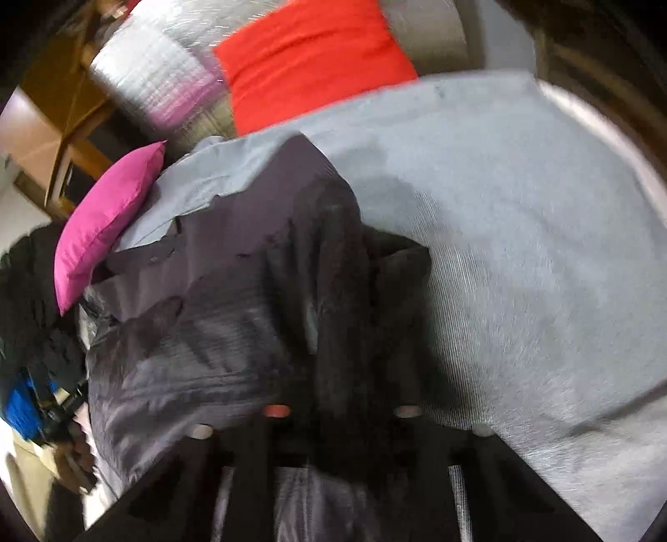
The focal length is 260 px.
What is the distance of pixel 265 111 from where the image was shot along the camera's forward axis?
373 millimetres

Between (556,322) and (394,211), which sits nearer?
(556,322)

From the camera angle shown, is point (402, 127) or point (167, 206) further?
point (167, 206)

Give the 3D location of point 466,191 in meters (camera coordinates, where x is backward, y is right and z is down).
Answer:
(-0.168, 0.099, -0.078)

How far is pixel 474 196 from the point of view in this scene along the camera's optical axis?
0.537ft

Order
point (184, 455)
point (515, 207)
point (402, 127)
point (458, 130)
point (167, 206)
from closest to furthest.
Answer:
point (184, 455), point (515, 207), point (458, 130), point (402, 127), point (167, 206)

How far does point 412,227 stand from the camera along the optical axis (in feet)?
0.574

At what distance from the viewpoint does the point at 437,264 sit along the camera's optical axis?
0.505 ft

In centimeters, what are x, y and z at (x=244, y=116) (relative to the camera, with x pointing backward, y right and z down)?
(-39.9, -18.8, -35.4)

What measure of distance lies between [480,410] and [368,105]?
0.374m

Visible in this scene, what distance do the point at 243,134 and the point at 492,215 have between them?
471 mm

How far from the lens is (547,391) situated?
9.5 centimetres

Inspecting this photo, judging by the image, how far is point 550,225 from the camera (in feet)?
0.420

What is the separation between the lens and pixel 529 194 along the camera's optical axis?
0.470ft

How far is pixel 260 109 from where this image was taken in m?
0.377

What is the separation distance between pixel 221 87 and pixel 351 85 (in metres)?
0.447

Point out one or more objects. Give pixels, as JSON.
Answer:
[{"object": "jacket", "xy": [217, 316]}]

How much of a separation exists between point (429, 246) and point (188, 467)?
17.3 cm
